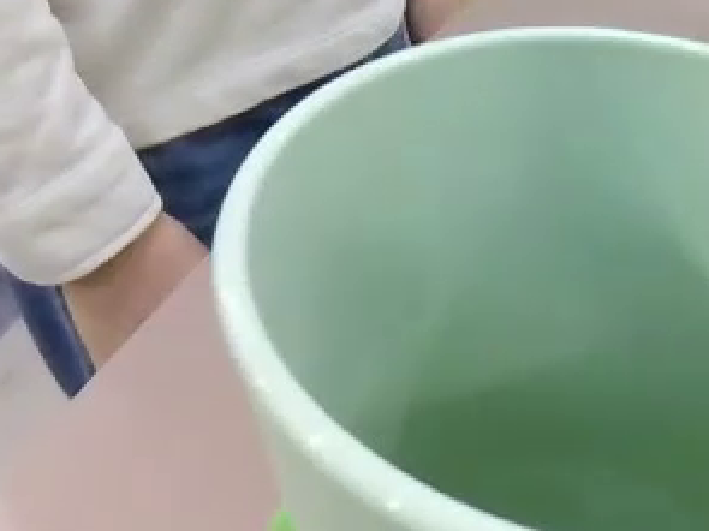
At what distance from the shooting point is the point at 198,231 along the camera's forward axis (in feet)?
1.605

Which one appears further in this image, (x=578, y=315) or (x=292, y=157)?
(x=578, y=315)

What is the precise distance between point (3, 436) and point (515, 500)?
4.565 ft

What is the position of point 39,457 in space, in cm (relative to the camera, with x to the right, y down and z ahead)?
(-10.8, 6.4, 27.8)

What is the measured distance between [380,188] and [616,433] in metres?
0.061

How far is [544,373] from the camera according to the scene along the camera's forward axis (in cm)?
13.7

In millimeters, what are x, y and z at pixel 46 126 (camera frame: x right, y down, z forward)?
(-131, -56, 351)

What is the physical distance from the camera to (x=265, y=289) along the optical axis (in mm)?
93

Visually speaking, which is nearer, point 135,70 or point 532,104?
point 532,104

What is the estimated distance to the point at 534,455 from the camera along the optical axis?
144 mm

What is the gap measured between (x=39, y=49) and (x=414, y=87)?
278mm

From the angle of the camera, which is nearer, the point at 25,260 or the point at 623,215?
the point at 623,215

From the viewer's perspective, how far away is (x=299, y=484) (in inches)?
2.87

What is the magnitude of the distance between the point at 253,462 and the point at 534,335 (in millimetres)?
158

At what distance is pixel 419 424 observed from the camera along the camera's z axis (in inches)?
5.27

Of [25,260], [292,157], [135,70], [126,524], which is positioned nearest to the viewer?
[292,157]

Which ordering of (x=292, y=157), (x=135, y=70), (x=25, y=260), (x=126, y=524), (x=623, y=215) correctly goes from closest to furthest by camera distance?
(x=292, y=157) → (x=623, y=215) → (x=126, y=524) → (x=25, y=260) → (x=135, y=70)

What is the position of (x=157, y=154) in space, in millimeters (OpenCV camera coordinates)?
(-107, -58, 459)

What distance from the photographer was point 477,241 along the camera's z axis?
124mm

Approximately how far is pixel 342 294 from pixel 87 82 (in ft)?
1.137

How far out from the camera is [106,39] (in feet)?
1.340

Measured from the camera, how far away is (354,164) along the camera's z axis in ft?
0.361

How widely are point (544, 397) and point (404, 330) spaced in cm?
3.1
